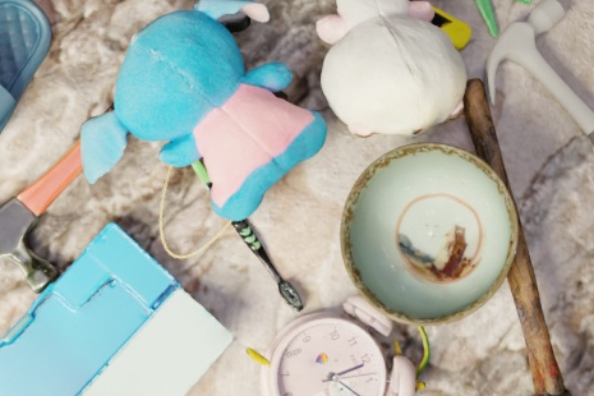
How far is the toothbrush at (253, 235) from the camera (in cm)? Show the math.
Edge pixels: (196, 161), (302, 310)
Physical span across the view ≈ 17.0 cm
Apparent span = sqrt((302 - 196)^2 + (310 - 161)^2) = 183 px
Focal length ≈ 1170 px
Depth = focal length * physical span / apparent span = 1170 * 17.0 / 183 = 108.7 cm
